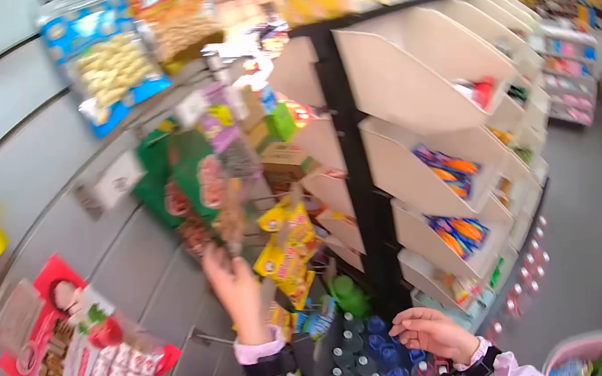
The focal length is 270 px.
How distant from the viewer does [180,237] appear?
1.326 feet

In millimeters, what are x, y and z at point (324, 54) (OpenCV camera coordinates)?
(45, -260, 482)

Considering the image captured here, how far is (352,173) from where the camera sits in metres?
0.642

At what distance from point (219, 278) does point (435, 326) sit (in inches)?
12.49

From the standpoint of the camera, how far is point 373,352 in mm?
1024

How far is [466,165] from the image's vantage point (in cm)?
55.4

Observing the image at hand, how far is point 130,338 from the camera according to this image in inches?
10.36

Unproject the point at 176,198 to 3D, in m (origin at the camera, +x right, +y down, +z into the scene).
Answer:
(-0.195, 0.016, 0.395)

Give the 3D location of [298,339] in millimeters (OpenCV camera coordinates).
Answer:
(-4, 205, 327)

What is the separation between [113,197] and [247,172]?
15.97 inches

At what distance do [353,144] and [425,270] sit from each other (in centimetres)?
45.4

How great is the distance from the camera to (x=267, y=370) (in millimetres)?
281

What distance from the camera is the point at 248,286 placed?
324mm

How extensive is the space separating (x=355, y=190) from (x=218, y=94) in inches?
16.06

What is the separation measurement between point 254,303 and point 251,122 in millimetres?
1320

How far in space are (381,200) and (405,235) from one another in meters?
0.124

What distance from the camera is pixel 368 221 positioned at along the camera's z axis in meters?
0.754

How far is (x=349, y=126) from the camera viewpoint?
0.545m
